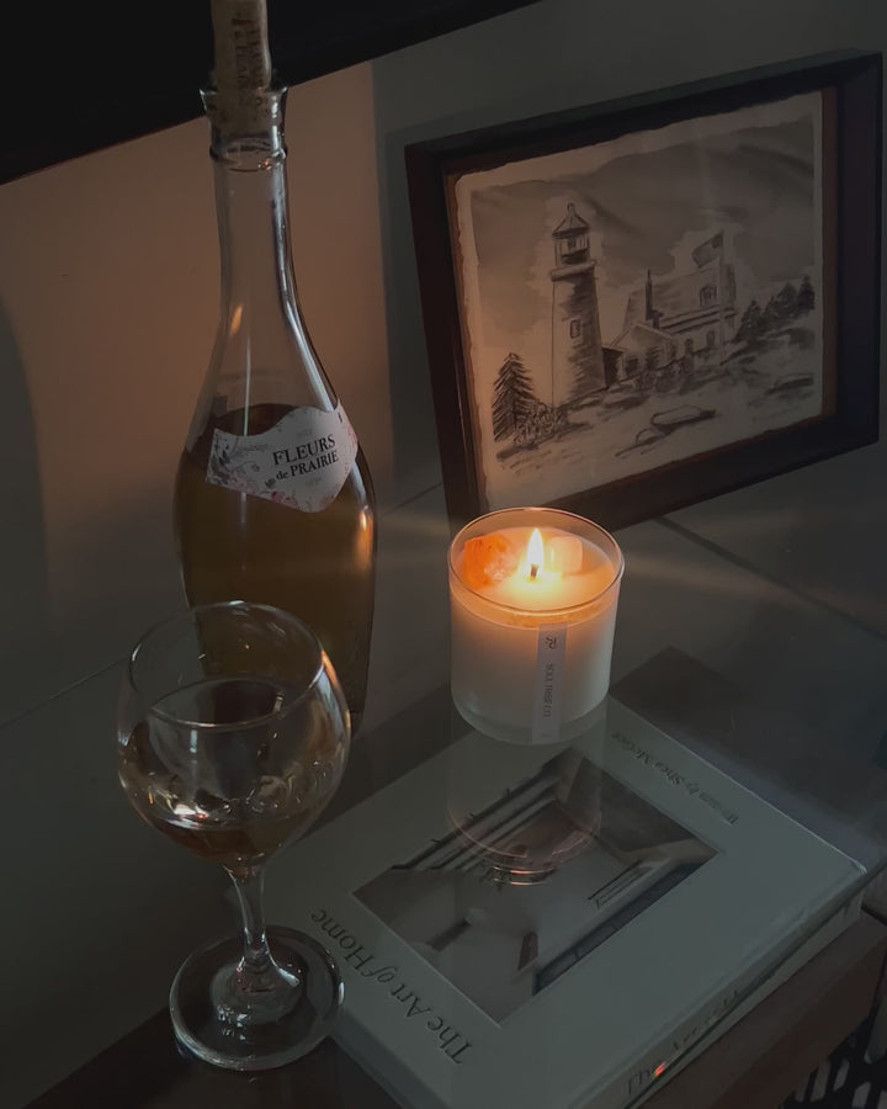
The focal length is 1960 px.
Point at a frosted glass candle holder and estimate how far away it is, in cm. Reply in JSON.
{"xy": [532, 624], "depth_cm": 77.3}
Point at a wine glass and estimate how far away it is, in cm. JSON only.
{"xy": [239, 808], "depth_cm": 67.4}
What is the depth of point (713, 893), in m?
0.74
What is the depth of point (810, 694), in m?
0.86
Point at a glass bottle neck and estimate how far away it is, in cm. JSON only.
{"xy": [251, 228], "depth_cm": 72.7}
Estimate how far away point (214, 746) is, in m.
0.66
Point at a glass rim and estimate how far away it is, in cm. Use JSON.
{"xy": [226, 608], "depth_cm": 72.0}
